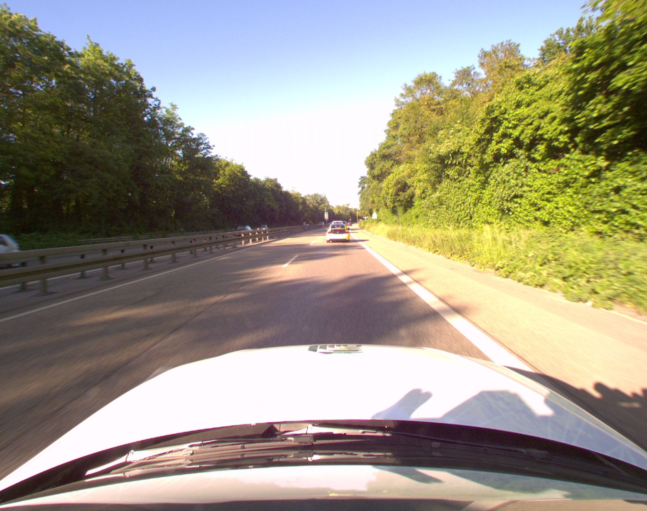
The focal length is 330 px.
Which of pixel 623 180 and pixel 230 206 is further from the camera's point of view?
pixel 230 206

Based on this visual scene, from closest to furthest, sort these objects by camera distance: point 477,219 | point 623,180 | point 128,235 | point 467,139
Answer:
point 623,180 < point 467,139 < point 477,219 < point 128,235

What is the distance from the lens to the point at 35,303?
21.6 ft

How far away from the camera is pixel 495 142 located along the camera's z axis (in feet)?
46.2

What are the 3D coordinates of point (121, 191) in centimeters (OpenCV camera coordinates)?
(-1975, -628, 3207)

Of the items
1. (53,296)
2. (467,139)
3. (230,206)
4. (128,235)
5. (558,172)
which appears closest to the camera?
(53,296)

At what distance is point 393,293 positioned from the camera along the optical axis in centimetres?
698

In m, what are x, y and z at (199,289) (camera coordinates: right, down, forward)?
(-2.89, 0.75, 7.86)

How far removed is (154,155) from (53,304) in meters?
34.9

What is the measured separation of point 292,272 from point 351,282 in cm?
231

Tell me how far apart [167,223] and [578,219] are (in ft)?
151

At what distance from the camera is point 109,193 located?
2974 cm

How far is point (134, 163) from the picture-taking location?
112ft

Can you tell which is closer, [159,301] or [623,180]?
[159,301]

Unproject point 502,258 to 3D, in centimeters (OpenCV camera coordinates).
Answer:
(539, 7, 978)

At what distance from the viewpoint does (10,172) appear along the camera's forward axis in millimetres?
23360

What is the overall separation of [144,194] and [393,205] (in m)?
32.9

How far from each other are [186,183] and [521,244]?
47457 millimetres

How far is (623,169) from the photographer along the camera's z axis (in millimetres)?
8609

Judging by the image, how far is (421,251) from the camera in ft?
55.1

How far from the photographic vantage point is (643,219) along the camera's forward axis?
8235mm

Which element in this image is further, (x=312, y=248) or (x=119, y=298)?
(x=312, y=248)

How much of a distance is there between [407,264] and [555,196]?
6345 mm
